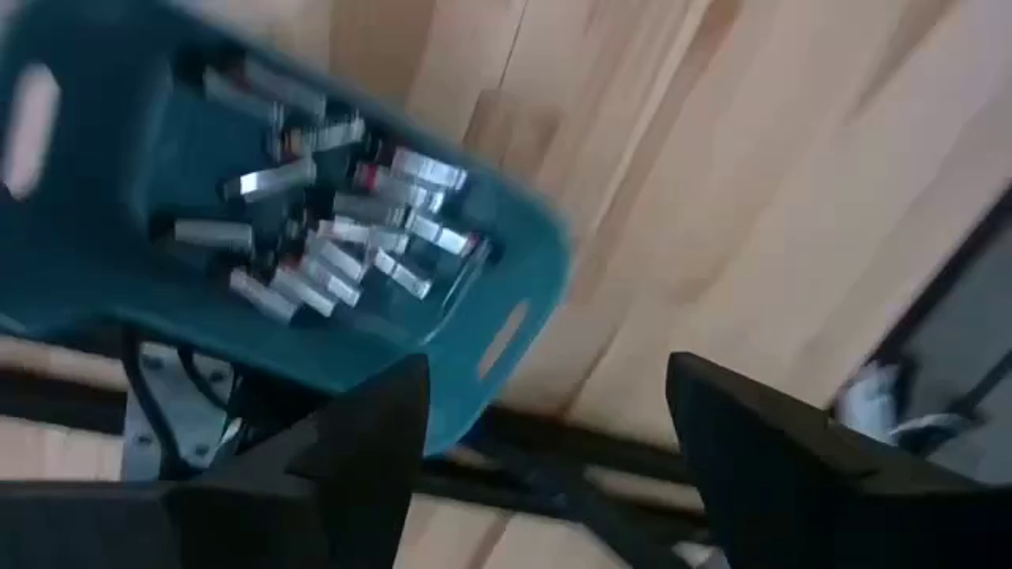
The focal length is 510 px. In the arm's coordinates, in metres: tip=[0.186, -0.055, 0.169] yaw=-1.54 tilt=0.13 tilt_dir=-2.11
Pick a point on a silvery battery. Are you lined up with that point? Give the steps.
Silvery battery: pixel (388, 266)
Where the gripper would land: (492, 191)
Offset right in the image: about -0.057 m
Offset up in the image: about -0.040 m
Image right, in the arm's axes = (cos(yaw), sin(yaw)) = (cos(-1.54), sin(-1.54)) = (0.031, -1.000)
Image up, in the arm's axes = (-sin(yaw), cos(yaw)) = (1.000, 0.031)
Move = offset right * image right + offset up * image up = -0.057 * (0.031, -1.000) + (-0.040) * (1.000, 0.031) = (-0.042, 0.056) m
Goal = tip + move = (0.186, -0.055) + (-0.042, 0.056) = (0.144, 0.001) m
Length of the move = sqrt((-0.042)^2 + 0.056^2) = 0.070 m
Lined up (within 0.02 m)? 0.070 >= 0.02, so no
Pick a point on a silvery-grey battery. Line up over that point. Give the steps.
Silvery-grey battery: pixel (261, 184)
Where the gripper would land: (492, 191)
Offset right in the image: about -0.114 m
Offset up in the image: about 0.008 m
Image right, in the arm's axes = (cos(yaw), sin(yaw)) = (cos(-1.54), sin(-1.54)) = (0.031, -1.000)
Image up, in the arm's axes = (-sin(yaw), cos(yaw)) = (1.000, 0.031)
Move = offset right * image right + offset up * image up = -0.114 * (0.031, -1.000) + 0.008 * (1.000, 0.031) = (0.004, 0.114) m
Goal = tip + move = (0.186, -0.055) + (0.004, 0.114) = (0.190, 0.059) m
Length of the move = sqrt(0.004^2 + 0.114^2) = 0.114 m
Already lined up (within 0.02 m)? 0.114 >= 0.02, so no
